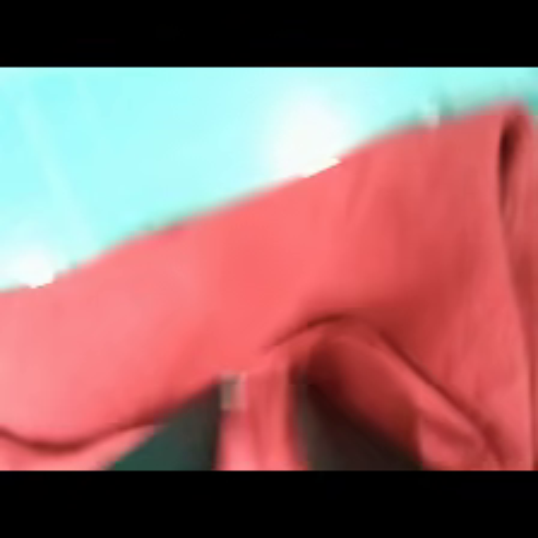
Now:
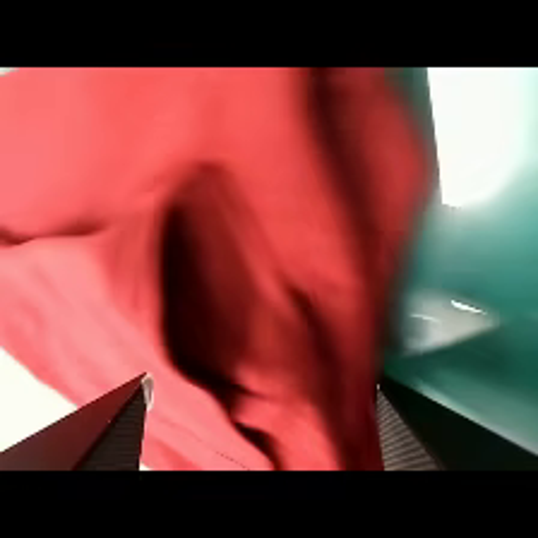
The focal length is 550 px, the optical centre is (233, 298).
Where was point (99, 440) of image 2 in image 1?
on the gripper
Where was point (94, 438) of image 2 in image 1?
on the gripper
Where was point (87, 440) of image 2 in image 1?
on the gripper
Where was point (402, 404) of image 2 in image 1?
on the gripper
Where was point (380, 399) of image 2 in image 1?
on the gripper
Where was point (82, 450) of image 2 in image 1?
on the gripper
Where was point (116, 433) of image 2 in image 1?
on the gripper
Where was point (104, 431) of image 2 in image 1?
on the gripper
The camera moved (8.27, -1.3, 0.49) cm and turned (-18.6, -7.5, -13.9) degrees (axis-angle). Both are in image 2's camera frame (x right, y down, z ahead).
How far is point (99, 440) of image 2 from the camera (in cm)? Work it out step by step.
In image 1: it moves with the camera, so can't triangulate
Depth ≈ 12.6 cm
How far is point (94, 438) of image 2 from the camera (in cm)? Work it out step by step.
In image 1: it moves with the camera, so can't triangulate
Depth ≈ 12.4 cm
